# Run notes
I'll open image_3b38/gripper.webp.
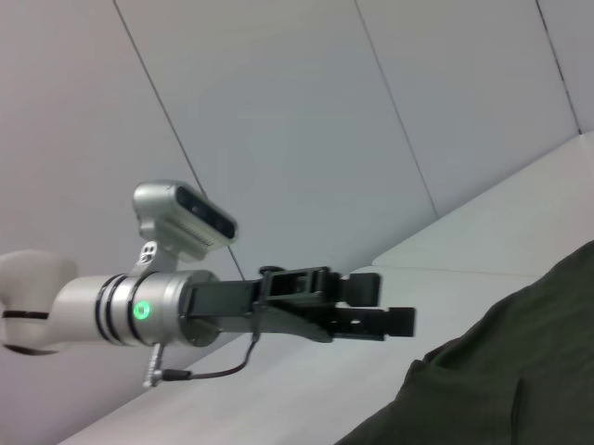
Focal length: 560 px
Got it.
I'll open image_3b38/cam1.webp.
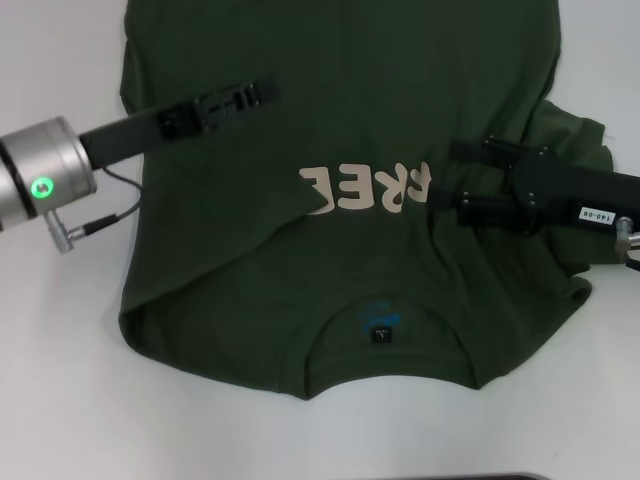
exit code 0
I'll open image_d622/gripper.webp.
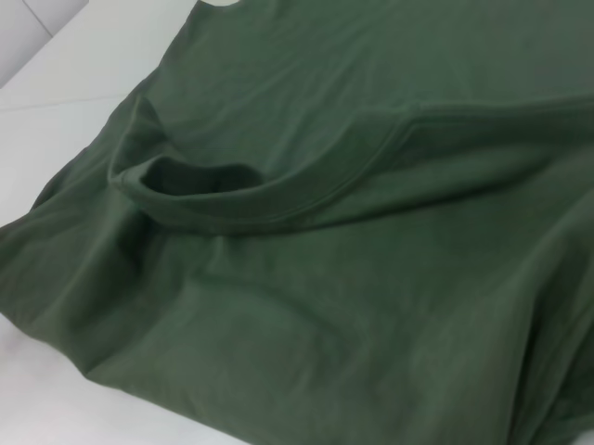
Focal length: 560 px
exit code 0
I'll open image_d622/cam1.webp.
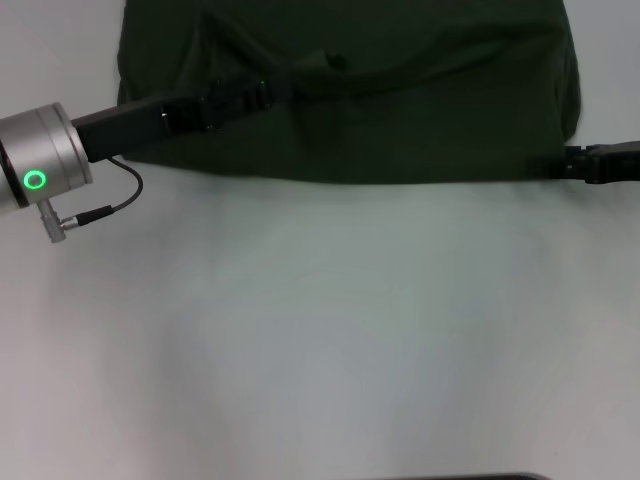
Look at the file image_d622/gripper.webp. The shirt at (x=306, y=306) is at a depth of 28.9 centimeters.
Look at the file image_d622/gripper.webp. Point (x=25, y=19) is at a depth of 91.9 centimeters.
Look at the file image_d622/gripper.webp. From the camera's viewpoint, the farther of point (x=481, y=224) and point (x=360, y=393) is point (x=481, y=224).
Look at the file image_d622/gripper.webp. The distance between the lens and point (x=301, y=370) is 26.1 centimeters.
